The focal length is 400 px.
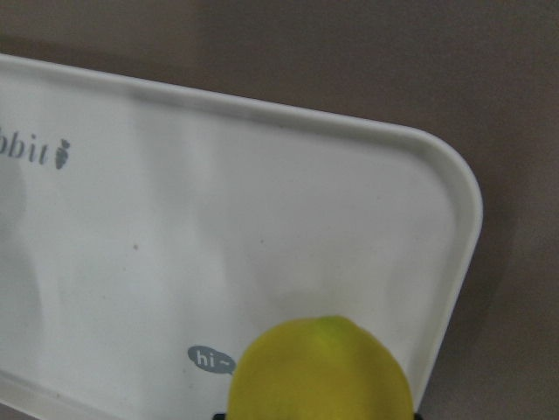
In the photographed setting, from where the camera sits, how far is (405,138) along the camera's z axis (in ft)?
0.497

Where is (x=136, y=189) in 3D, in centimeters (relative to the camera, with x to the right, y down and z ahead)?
(-7.1, -1.0, 19.9)

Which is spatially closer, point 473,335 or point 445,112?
point 445,112

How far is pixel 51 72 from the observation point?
0.188 metres

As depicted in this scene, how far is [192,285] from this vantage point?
207mm

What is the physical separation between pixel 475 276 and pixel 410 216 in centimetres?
3.8

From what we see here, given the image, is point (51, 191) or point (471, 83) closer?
point (471, 83)

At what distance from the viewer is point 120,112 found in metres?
0.189

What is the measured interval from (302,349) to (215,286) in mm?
84

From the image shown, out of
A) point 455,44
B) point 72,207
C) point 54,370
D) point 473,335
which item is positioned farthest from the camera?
point 54,370

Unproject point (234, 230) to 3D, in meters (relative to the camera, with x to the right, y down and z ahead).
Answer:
(-0.022, 0.010, 0.191)

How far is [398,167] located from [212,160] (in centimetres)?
8.1

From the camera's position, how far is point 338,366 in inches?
4.93

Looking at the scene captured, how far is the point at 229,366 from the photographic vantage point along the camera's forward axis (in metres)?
0.216

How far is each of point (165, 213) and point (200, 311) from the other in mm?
55

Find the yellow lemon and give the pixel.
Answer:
(319, 372)

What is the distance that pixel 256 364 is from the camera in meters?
0.136

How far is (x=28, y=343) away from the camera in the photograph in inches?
10.15
